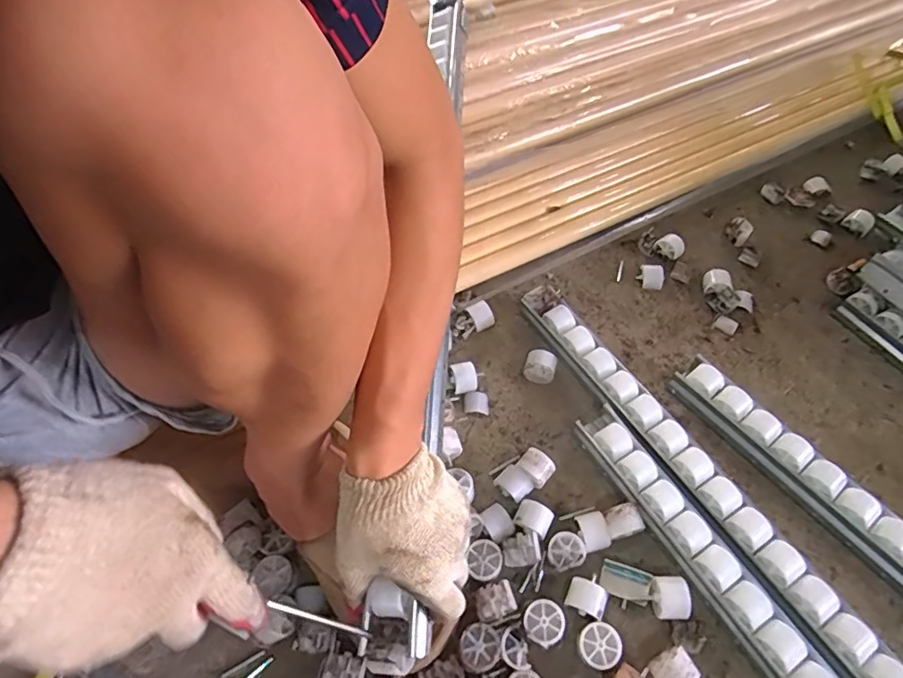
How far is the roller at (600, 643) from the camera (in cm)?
46.4
